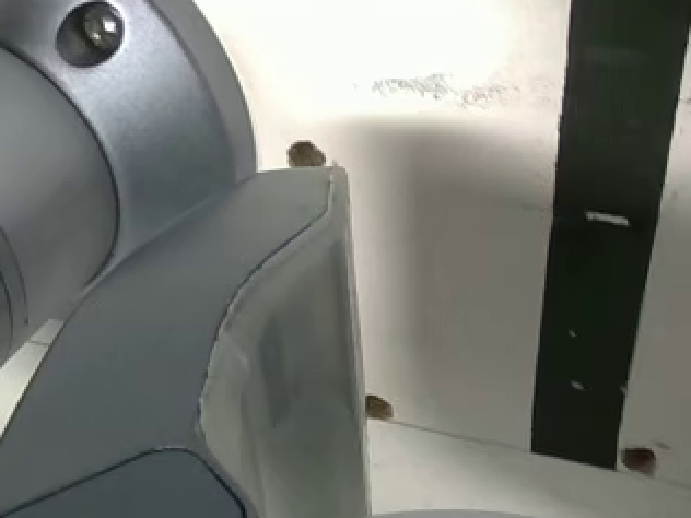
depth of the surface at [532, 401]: 20 cm.
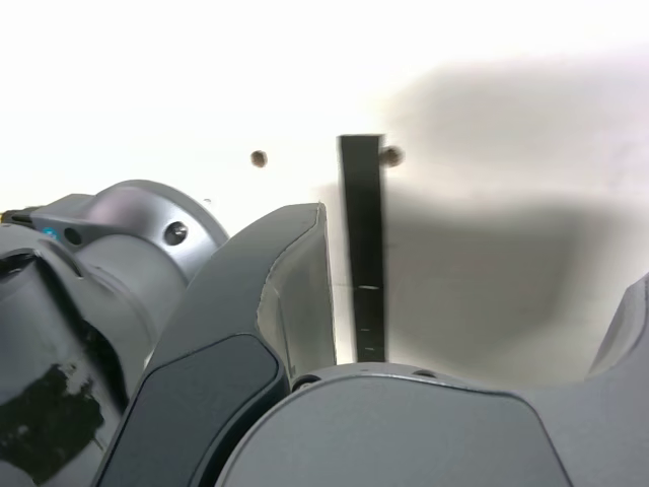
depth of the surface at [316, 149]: 18 cm.
